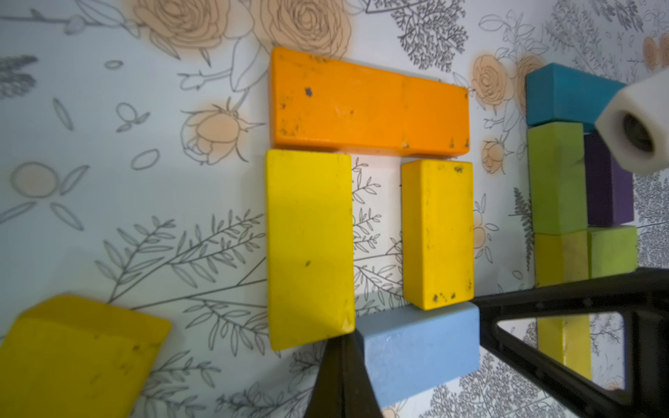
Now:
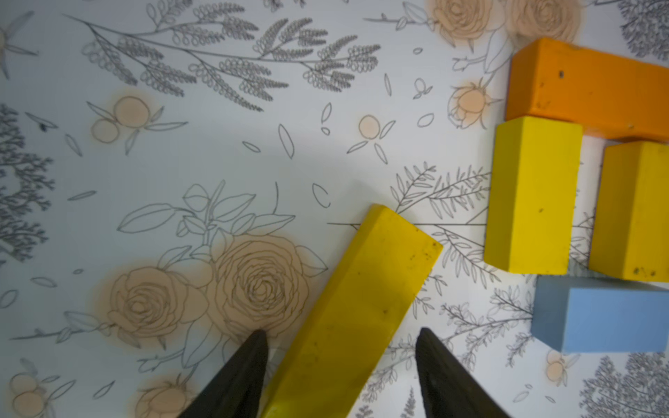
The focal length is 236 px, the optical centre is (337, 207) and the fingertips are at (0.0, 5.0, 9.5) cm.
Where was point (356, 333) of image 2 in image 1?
out of view
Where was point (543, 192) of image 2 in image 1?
[307, 241]
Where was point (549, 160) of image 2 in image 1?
[309, 197]
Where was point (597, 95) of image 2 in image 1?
[360, 114]
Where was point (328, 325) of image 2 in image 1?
out of view
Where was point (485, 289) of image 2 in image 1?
[279, 358]
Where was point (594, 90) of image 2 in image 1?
[356, 109]
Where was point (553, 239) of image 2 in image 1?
[331, 291]
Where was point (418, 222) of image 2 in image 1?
[154, 301]
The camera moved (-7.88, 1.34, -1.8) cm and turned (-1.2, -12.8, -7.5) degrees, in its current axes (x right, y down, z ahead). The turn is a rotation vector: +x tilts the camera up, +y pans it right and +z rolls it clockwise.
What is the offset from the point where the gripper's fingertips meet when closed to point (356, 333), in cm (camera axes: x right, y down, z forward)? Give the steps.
Match in image 1: out of view, so can't triangulate
Depth by eye: about 8.9 cm
Right of the camera: about 0.7 cm
Down from the camera: about 4.4 cm
Offset = (right, down, depth) - fingertips = (0.7, 4.4, 8.9) - (0.0, 5.0, 9.5) = (0.7, -0.6, -0.6) cm
Is that point where the fingertips would close? yes
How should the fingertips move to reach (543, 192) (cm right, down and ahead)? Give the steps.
Match in image 1: (307, 241)
Lens distortion: small
Without the rotation = (307, 241) rotated by (1.2, 12.8, 7.5) degrees = (356, 235)
Shift in x = 356 - 543 = -187 px
Pixels from centre = 356 - 337 = 19 px
Depth = (focal length * move right - pixels from centre * move ahead) / shift = (236 * (-7.88) - 19 * (-1.8)) / (-187) = (-1859.68 - (-34.2)) / (-187) = -1825.48 / (-187) = 9.8 cm
Right of the camera = (x - centre x) * depth / focal length = (543 - 337) * 9.8 / 236 = 8.6 cm
Down from the camera = (y - centre y) * depth / focal length = (192 - 207) * 9.8 / 236 = -0.6 cm
Offset = (right, down, depth) - fingertips = (8.6, -0.6, 9.8) - (0.0, 5.0, 9.5) = (8.6, -5.6, 0.3) cm
Is that point where the fingertips would close? no
